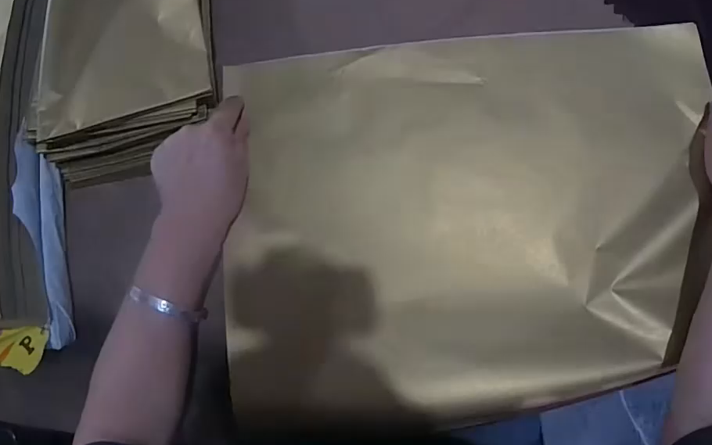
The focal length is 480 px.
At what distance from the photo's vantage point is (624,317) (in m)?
0.368

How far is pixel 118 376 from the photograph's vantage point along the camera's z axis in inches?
11.90

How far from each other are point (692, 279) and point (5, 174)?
2.054 ft

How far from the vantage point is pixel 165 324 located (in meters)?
0.333

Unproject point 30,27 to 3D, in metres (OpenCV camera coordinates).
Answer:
(-0.357, -0.195, 0.400)

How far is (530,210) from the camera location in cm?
39.6

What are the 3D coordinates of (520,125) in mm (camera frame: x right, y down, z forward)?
(148, -85, 408)

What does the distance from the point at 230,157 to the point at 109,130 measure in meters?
0.121

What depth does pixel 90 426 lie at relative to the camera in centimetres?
28.7

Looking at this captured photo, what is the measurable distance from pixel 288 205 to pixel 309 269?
0.057 metres

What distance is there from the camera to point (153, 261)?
1.147 feet

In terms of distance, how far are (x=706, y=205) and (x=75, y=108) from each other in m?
0.580

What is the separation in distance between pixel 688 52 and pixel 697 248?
212 millimetres

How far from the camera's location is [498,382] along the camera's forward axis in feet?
1.193

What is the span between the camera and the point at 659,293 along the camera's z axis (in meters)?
0.369

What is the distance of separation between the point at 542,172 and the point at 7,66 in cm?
52.1

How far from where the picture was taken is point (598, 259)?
15.16 inches

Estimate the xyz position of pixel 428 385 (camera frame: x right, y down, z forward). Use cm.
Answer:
(5.6, 13.1, 36.5)
